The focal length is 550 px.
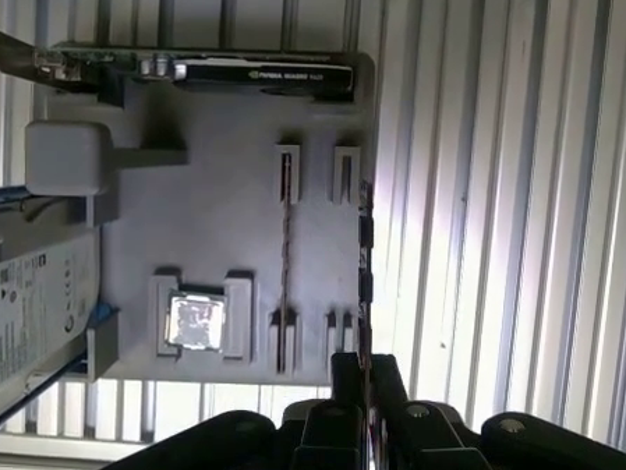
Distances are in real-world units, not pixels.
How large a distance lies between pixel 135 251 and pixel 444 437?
0.283m

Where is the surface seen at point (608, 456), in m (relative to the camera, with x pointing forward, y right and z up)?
(0.102, 0.054, -0.041)

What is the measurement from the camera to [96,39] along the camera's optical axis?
0.342m

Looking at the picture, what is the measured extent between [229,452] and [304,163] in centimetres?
25.4

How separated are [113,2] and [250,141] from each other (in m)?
0.123

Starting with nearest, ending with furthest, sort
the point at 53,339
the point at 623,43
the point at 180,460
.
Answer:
the point at 180,460 < the point at 53,339 < the point at 623,43

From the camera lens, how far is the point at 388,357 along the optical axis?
0.165 m

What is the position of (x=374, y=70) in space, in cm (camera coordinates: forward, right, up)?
(33.9, 3.8, 10.3)

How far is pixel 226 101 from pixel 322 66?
9.3 cm

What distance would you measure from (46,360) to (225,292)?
0.344 ft

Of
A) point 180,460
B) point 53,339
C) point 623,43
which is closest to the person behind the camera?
point 180,460

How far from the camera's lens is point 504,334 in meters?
0.367

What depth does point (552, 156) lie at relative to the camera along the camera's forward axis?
1.141 feet

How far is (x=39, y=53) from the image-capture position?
10.37 inches

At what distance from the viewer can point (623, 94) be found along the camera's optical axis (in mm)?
342

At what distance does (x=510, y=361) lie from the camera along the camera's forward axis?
0.370 metres

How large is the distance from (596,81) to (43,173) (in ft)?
1.052

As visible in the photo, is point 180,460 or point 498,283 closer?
point 180,460

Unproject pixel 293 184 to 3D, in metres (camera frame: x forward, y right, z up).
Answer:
(0.336, -0.012, 0.031)

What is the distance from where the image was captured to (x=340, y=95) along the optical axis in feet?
0.992

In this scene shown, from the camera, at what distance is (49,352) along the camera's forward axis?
299 mm

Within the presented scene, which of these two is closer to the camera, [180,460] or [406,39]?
[180,460]

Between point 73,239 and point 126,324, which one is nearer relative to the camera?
point 73,239
